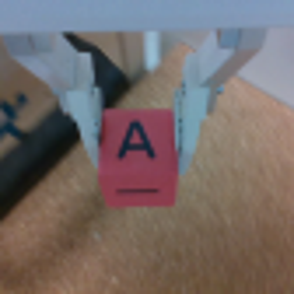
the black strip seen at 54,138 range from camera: 379 mm.
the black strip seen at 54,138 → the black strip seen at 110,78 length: 85 mm.
